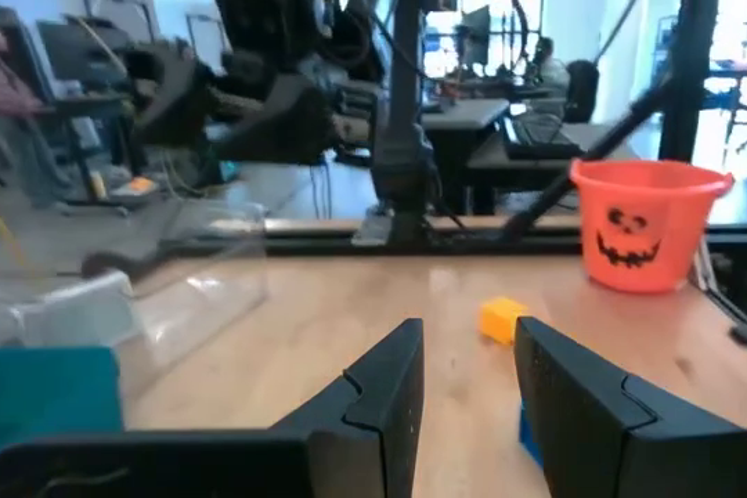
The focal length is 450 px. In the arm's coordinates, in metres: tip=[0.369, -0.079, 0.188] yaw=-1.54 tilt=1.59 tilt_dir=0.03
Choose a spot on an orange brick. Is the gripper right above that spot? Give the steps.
Orange brick: pixel (502, 310)
Spot straight below the gripper: below the picture
Error right in the picture ≈ 0.064 m
Error up in the picture ≈ 0.301 m
Picture right, in the arm's axes = (cos(yaw), sin(yaw)) = (cos(-1.54), sin(-1.54)) = (0.031, -1.000)
Picture up, in the arm's axes = (-sin(yaw), cos(yaw)) = (1.000, 0.031)
Move = error right × picture right + error up × picture up = 0.064 × (0.031, -1.000) + 0.301 × (1.000, 0.031) = (0.303, -0.055) m
Goal = tip + move = (0.369, -0.079) + (0.303, -0.055) = (0.672, -0.134) m
Length of the move = √(0.303² + (-0.055)²) = 0.308 m
Lined up (within 0.02 m)? 0.308 ≥ 0.02, so no
